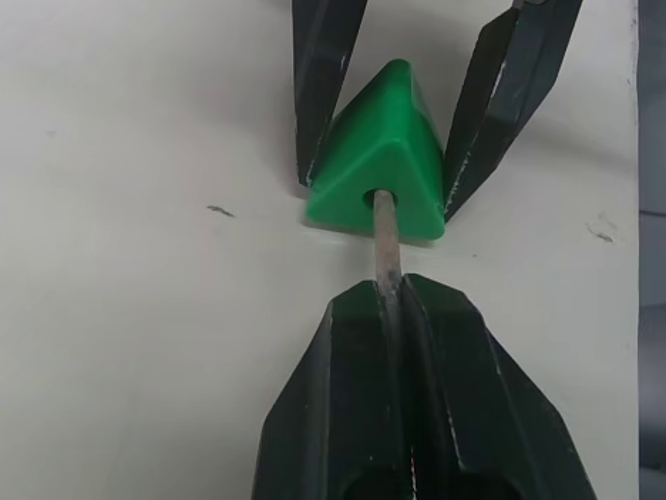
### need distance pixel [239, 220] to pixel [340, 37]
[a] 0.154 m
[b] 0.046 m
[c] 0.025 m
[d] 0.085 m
[b]

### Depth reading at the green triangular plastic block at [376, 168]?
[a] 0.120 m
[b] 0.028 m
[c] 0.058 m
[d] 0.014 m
[a]

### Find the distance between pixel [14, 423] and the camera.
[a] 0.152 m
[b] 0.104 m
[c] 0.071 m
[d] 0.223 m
[b]

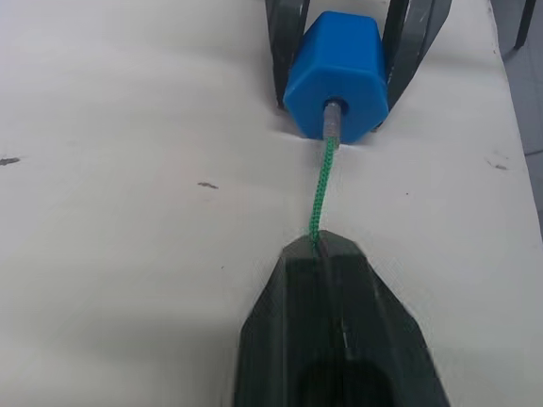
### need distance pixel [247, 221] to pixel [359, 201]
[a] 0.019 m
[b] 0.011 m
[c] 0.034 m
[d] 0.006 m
[c]

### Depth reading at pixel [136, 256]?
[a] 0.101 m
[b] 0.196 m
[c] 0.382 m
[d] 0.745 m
[a]

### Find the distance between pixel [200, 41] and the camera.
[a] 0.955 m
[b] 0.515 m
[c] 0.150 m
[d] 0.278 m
[c]

